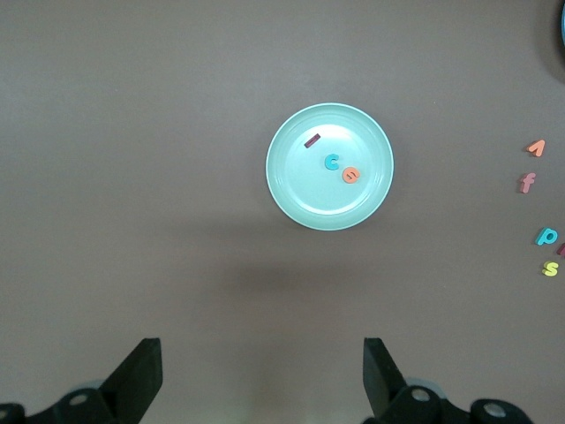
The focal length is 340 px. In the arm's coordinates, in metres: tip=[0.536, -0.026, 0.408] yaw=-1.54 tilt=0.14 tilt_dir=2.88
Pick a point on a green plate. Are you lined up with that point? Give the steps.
Green plate: pixel (301, 190)
Where the gripper would land: (289, 199)
Gap right in the image ≈ 0.020 m
Gap up in the image ≈ 0.014 m
Image right, in the arm's axes = (cos(yaw), sin(yaw)) = (cos(-1.54), sin(-1.54)) = (0.031, -1.000)
Image up, in the arm's axes = (-sin(yaw), cos(yaw)) = (1.000, 0.031)
Move = gap right × image right + gap up × image up = 0.020 × (0.031, -1.000) + 0.014 × (1.000, 0.031) = (0.015, -0.020) m
Target = tip + move = (0.536, -0.026) + (0.015, -0.020) = (0.551, -0.046) m
Length of the move = √(0.015² + (-0.020)²) = 0.025 m
Lined up (within 0.02 m)? 0.025 ≥ 0.02, so no
